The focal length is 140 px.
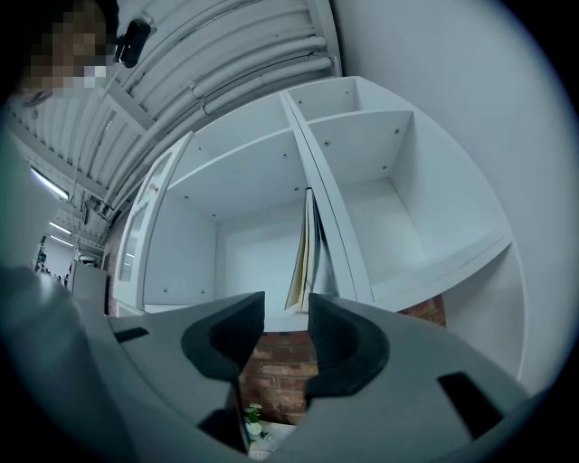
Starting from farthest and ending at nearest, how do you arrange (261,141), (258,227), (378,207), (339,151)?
(258,227) → (378,207) → (339,151) → (261,141)

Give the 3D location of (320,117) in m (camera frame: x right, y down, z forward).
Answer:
(0.130, -0.447, 0.454)

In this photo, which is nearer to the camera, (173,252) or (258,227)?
(173,252)

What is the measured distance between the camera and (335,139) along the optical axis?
266 mm

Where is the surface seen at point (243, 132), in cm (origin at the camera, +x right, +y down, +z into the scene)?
(-18.6, -39.9, 48.8)

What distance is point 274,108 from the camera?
417mm

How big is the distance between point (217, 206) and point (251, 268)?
236mm

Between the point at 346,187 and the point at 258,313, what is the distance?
438 mm

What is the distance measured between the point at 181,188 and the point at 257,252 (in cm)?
30.1

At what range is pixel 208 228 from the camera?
0.471m

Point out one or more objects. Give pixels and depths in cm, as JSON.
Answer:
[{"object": "book", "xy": [302, 258], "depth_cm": 14.4}]

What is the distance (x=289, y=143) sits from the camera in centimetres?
26.7

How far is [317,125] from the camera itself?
0.234 m

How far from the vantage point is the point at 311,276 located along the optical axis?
0.433 ft

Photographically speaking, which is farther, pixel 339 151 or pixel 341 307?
pixel 339 151

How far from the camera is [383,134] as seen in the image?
0.816 ft

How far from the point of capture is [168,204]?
320 mm

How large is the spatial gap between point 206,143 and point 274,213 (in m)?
0.450
